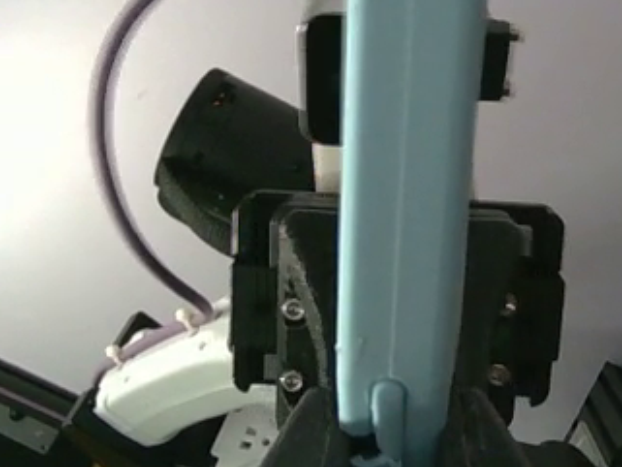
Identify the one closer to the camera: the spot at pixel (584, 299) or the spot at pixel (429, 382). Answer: the spot at pixel (429, 382)
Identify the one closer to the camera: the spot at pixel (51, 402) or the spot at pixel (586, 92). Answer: the spot at pixel (586, 92)
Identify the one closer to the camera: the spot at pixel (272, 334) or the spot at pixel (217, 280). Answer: the spot at pixel (272, 334)
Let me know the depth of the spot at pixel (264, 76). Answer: 75.9 cm
